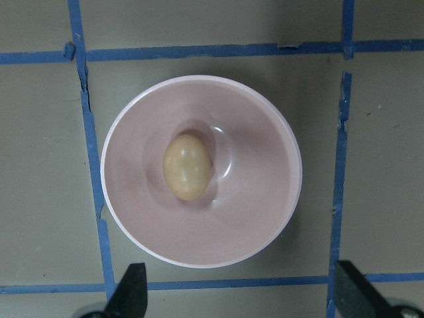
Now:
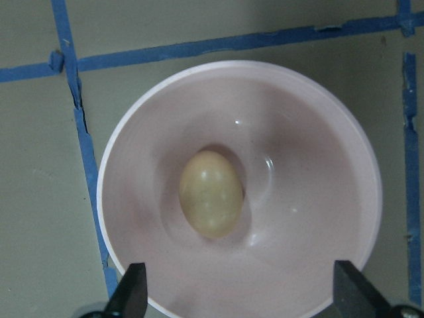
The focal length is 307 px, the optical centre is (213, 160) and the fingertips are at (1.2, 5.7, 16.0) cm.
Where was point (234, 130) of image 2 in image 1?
[208, 120]
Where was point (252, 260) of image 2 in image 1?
[213, 218]
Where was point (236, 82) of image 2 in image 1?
[210, 88]
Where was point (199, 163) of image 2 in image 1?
[180, 144]
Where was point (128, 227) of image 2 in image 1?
[121, 188]
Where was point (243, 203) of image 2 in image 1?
[211, 175]
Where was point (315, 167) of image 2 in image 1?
[265, 154]
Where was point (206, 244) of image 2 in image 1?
[180, 205]
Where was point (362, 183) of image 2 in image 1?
[292, 168]
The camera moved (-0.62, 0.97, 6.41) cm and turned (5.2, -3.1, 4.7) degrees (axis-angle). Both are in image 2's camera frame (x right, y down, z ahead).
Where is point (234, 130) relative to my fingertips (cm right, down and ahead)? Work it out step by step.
Match in image 1: (208, 120)
Lens distortion: small
Without the rotation = (208, 120) rotated by (-5.2, 3.1, -4.7) degrees = (222, 148)
Parallax in y = 148 - 130 = 18 px
Pixels from centre = 148 - 160 = -12 px
Depth = (focal length * move down - pixels from centre * move ahead) / parallax = (307 * 0.97 - (-12) * 6.41) / 18 = (297.79 - (-76.92)) / 18 = 374.71 / 18 = 20.8 cm
Right of the camera = (x - centre x) * depth / focal length = (234 - 213) * 20.8 / 307 = 1.4 cm
Down from the camera = (y - centre y) * depth / focal length = (130 - 160) * 20.8 / 307 = -2.0 cm
From the fingertips = (right, down, depth) - fingertips = (1.4, -2.0, 20.8) - (1.2, 5.7, 16.0) = (0.2, -7.7, 4.8) cm
Between the fingers? no
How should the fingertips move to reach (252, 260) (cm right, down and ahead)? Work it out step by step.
Match in image 1: (213, 218)
Lens distortion: small
Without the rotation = (213, 218) rotated by (-5.2, 3.1, -4.7) degrees = (236, 247)
Parallax in x = 236 - 252 = -16 px
Pixels from centre = 236 - 213 = 23 px
Depth = (focal length * move right - pixels from centre * move ahead) / parallax = (307 * (-0.62) - 23 * 6.41) / (-16) = (-190.34 - 147.43) / (-16) = -337.77 / (-16) = 21.1 cm
Right of the camera = (x - centre x) * depth / focal length = (252 - 213) * 21.1 / 307 = 2.7 cm
Down from the camera = (y - centre y) * depth / focal length = (260 - 160) * 21.1 / 307 = 6.9 cm
From the fingertips = (right, down, depth) - fingertips = (2.7, 6.9, 21.1) - (1.2, 5.7, 16.0) = (1.5, 1.2, 5.1) cm
Between the fingers? no
